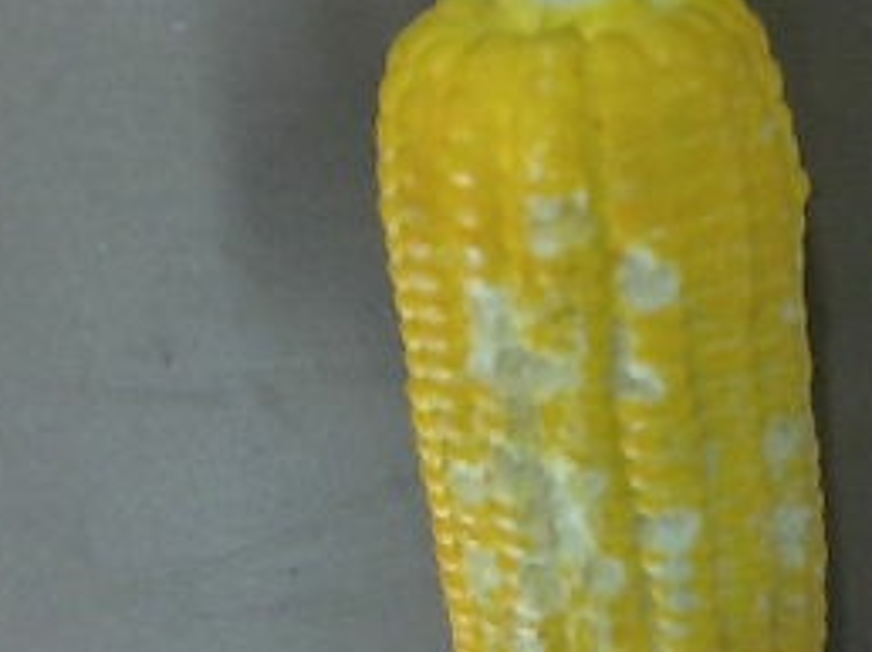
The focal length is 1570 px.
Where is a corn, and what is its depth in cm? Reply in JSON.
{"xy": [593, 180], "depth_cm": 17.3}
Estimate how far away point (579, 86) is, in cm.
17.3
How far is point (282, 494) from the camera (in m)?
0.238
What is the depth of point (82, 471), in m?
0.237
